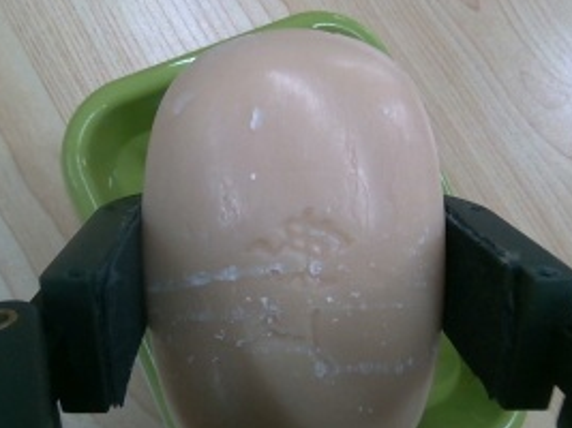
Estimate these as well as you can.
> The green soap dish at x=99, y=140 to the surface at x=1, y=155, how far? Tell me briefly.
Best guess: 5 centimetres.
> what's the real distance the surface at x=260, y=110 to the surface at x=80, y=337
Tell me briefly.
Looks like 4 centimetres.
> What's the depth to the green soap dish at x=99, y=140? Tell me briefly.
It's about 12 centimetres away.
> How much distance separates the camera from the surface at x=260, y=110? Tell me briefly.
That's 8 centimetres.
> Camera distance of the surface at x=549, y=343? Tell me briefly.
I'd say 7 centimetres.
> Depth comparison between the surface at x=275, y=232 and the surface at x=5, y=287: which is farther? Tell me briefly.
The surface at x=5, y=287 is the farther one.
> How far into the scene is the surface at x=1, y=155, counting from the camera? Tell me briefly.
Looks like 14 centimetres.
